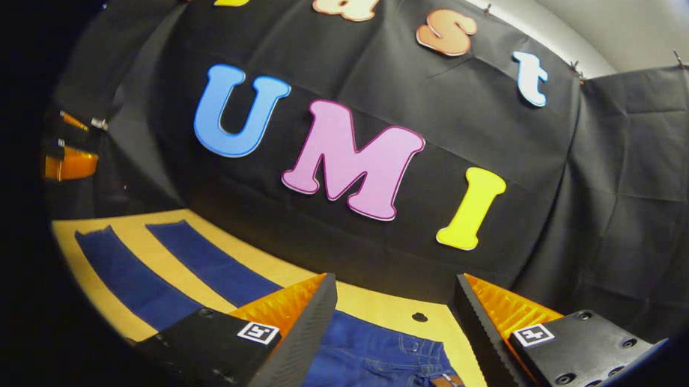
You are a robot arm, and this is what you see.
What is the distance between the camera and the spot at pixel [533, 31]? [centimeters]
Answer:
75.0 centimeters.
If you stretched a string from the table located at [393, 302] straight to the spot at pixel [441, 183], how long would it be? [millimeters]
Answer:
478 millimeters.
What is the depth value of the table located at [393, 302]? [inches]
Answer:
28.6 inches.
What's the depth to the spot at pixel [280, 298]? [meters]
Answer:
0.112 meters.
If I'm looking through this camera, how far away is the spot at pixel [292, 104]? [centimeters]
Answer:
60.3 centimeters.
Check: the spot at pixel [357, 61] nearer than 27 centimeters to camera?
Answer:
No.
